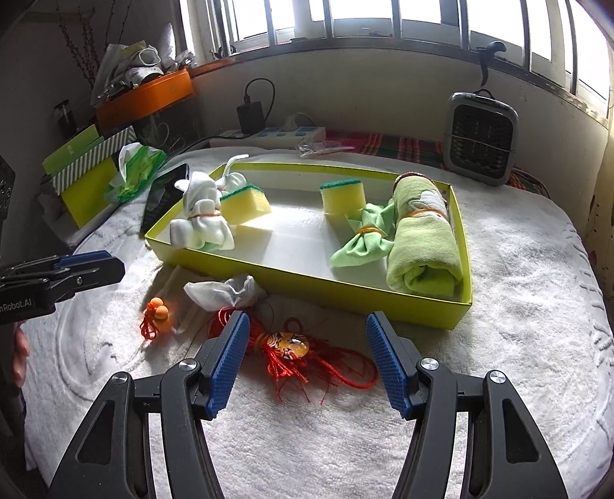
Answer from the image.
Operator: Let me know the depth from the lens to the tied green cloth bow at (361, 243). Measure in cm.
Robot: Depth: 18.5 centimeters.
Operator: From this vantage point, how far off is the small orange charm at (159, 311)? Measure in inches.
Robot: Somewhere near 6.1 inches.
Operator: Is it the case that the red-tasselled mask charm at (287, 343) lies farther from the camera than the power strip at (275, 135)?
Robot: Nope
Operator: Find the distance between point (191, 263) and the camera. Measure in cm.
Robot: Approximately 19.5 centimeters.
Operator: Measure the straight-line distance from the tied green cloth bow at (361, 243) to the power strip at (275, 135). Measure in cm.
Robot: About 34.6 centimeters apart.
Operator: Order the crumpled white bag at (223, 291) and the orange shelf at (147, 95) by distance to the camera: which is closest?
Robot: Looks like the crumpled white bag.
